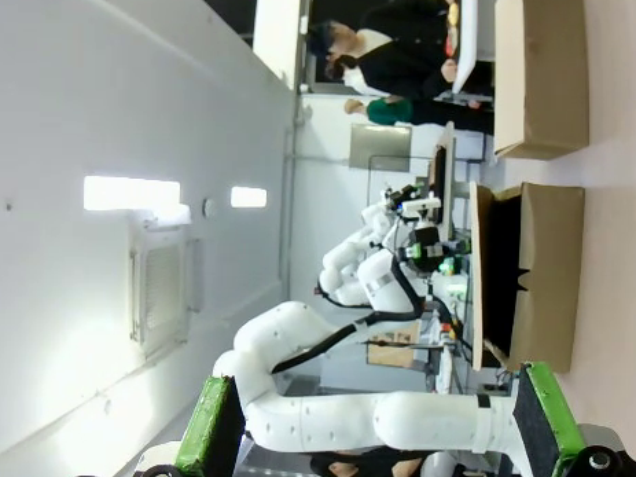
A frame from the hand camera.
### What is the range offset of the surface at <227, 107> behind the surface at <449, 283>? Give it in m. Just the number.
1.50

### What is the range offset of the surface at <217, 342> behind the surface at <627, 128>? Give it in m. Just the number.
3.37

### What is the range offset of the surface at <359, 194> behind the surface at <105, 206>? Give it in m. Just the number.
2.95

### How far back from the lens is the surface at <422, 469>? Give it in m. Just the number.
2.68

